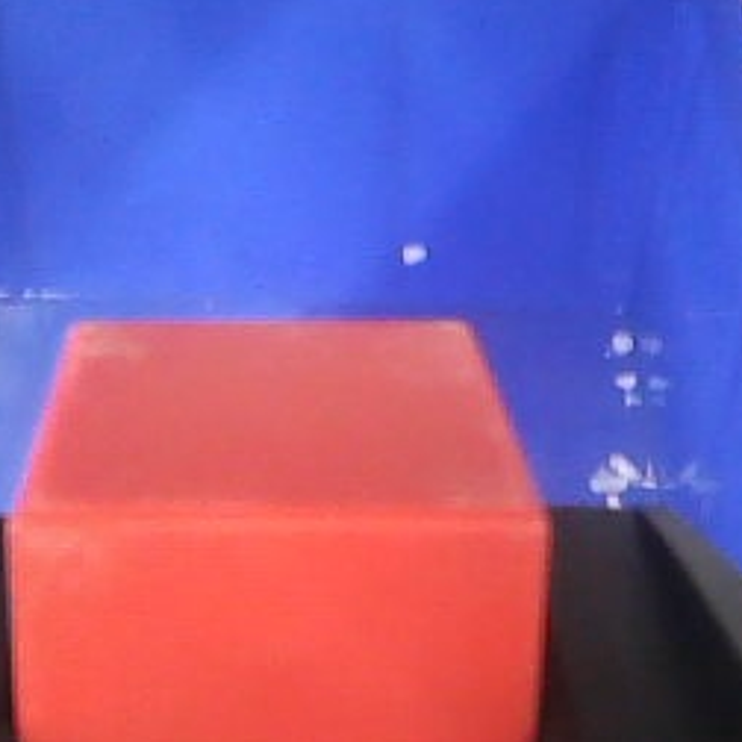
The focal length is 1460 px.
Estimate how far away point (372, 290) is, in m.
0.530
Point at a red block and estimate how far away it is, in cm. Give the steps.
Position in the image: (281, 631)
Edge pixels: (13, 638), (546, 638)
Apparent size = 546 − 13 = 533 px
Real size ≈ 3.6 cm
Distance from the camera = focal length × real size / apparent size = 1460 × 3.6 / 533 = 9.9 cm
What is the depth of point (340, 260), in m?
0.524
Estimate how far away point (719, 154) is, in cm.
39.5
